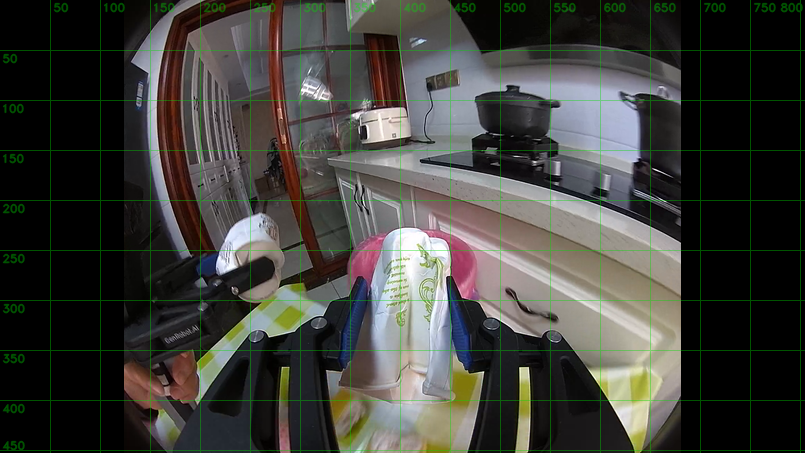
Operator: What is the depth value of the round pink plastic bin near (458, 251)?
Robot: 17.1 in, roughly.
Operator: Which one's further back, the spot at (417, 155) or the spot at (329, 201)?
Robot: The spot at (329, 201) is further.
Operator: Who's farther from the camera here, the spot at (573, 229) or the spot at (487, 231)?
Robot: It's the spot at (487, 231).
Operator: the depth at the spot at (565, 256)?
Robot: Close to 10.1 in.
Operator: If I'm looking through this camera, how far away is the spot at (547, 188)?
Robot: The depth is 11.4 in.
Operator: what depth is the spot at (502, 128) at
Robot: About 18.8 in.
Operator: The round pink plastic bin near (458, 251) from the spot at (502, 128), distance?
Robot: I'd say 13.6 in.
